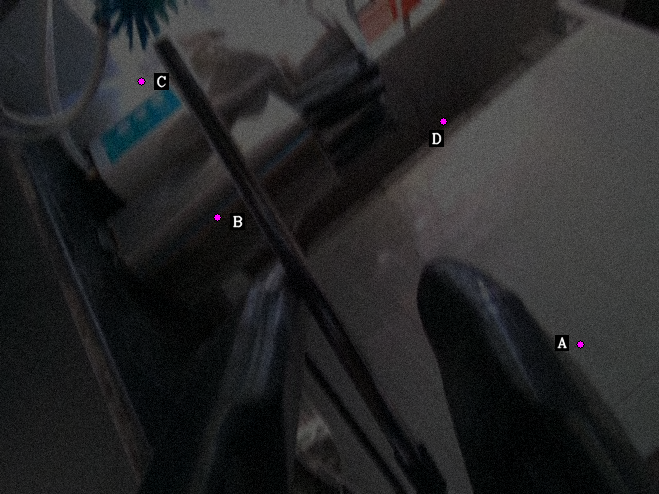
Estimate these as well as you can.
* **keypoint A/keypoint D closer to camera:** keypoint A
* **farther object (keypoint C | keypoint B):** keypoint C
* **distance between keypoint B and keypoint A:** 52 cm
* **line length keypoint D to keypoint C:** 61 cm
